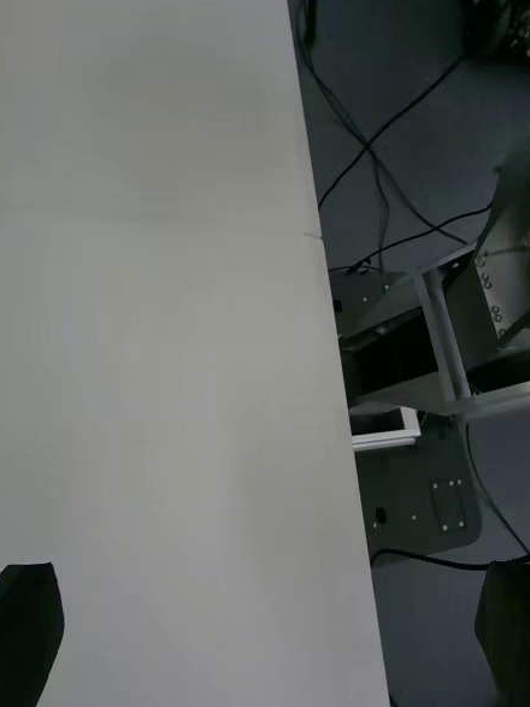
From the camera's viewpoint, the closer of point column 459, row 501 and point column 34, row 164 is point column 34, row 164.
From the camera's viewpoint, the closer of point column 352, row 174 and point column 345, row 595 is point column 345, row 595.
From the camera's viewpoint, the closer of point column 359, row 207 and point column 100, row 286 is point column 100, row 286.
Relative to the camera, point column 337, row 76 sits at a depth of 59.9 inches.
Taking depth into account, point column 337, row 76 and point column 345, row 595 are 64.8 inches apart.
